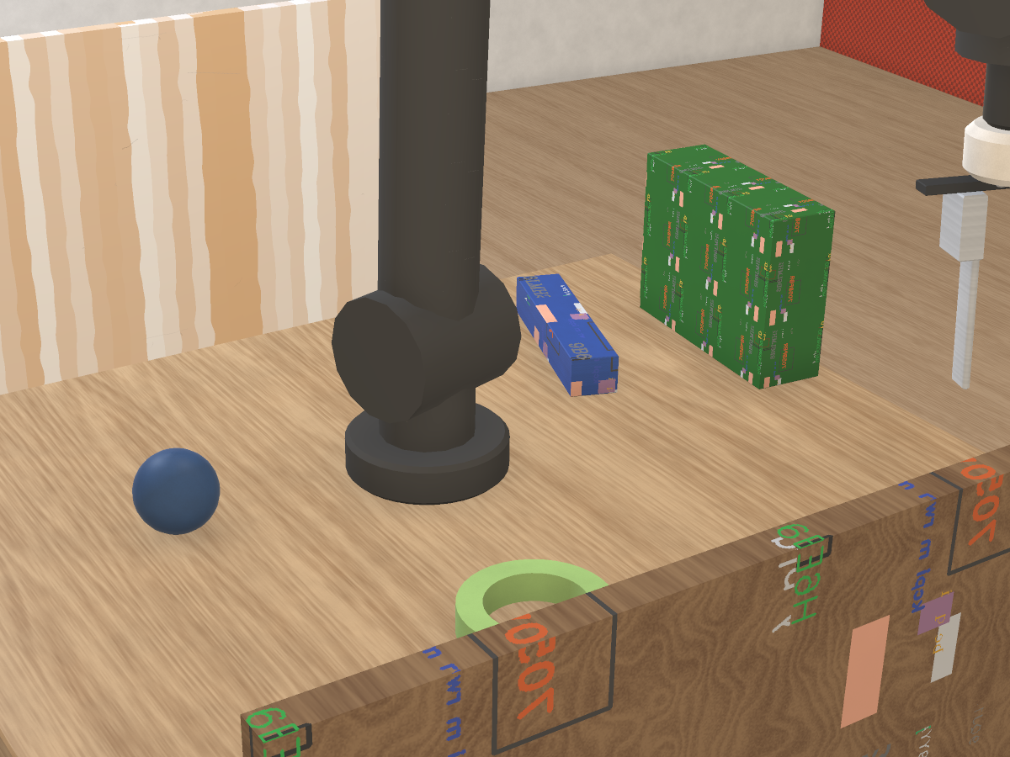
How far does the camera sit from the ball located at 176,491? From the lens, the ball located at 176,491 is about 1.28 m away.
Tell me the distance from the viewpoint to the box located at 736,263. The box located at 736,263 is at a depth of 1.56 m.
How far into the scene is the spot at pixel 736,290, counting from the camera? Looking through the camera, the spot at pixel 736,290 is about 1.57 m away.
